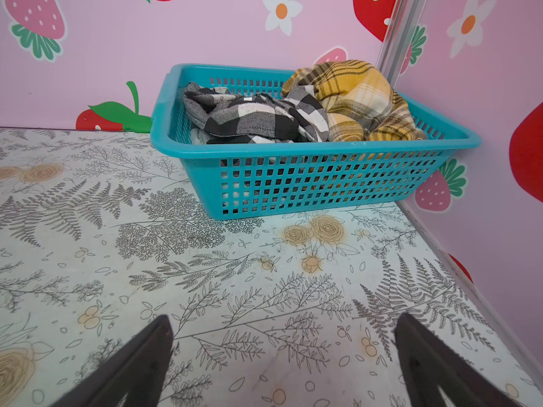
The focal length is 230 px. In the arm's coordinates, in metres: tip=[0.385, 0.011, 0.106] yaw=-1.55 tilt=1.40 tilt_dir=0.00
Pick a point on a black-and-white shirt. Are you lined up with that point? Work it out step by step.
Black-and-white shirt: at (254, 120)
Spot straight below the gripper: (265, 403)
Error right in the picture ≈ -0.029 m
Error up in the picture ≈ 0.189 m
Picture right, in the arm's axes = (cos(yaw), sin(yaw)) = (cos(-1.55), sin(-1.55)) = (0.021, -1.000)
Picture up, in the arm's axes = (-sin(yaw), cos(yaw)) = (1.000, 0.021)
Move = error right × picture right + error up × picture up = -0.029 × (0.021, -1.000) + 0.189 × (1.000, 0.021) = (0.188, 0.033) m
New position = tip + move = (0.385, 0.011) + (0.188, 0.033) = (0.573, 0.044) m
Distance to move = √(0.188² + 0.033²) = 0.191 m
Lined up (within 0.02 m)? 0.191 ≥ 0.02, so no
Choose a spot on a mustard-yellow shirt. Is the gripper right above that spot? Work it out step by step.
Mustard-yellow shirt: at (353, 98)
Spot straight below the gripper: (265, 403)
Error right in the picture ≈ 0.098 m
Error up in the picture ≈ 0.286 m
Picture right, in the arm's axes = (cos(yaw), sin(yaw)) = (cos(-1.55), sin(-1.55)) = (0.021, -1.000)
Picture up, in the arm's axes = (-sin(yaw), cos(yaw)) = (1.000, 0.021)
Move = error right × picture right + error up × picture up = 0.098 × (0.021, -1.000) + 0.286 × (1.000, 0.021) = (0.288, -0.092) m
New position = tip + move = (0.385, 0.011) + (0.288, -0.092) = (0.673, -0.081) m
Distance to move = √(0.288² + (-0.092)²) = 0.302 m
Lined up (within 0.02 m)? 0.302 ≥ 0.02, so no
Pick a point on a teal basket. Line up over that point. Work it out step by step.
Teal basket: at (314, 183)
Spot straight below the gripper: (265, 403)
Error right in the picture ≈ 0.040 m
Error up in the picture ≈ 0.165 m
Picture right, in the arm's axes = (cos(yaw), sin(yaw)) = (cos(-1.55), sin(-1.55)) = (0.021, -1.000)
Picture up, in the arm's axes = (-sin(yaw), cos(yaw)) = (1.000, 0.021)
Move = error right × picture right + error up × picture up = 0.040 × (0.021, -1.000) + 0.165 × (1.000, 0.021) = (0.166, -0.037) m
New position = tip + move = (0.385, 0.011) + (0.166, -0.037) = (0.551, -0.026) m
Distance to move = √(0.166² + (-0.037)²) = 0.170 m
Lined up already (within 0.02 m)? 0.170 ≥ 0.02, so no
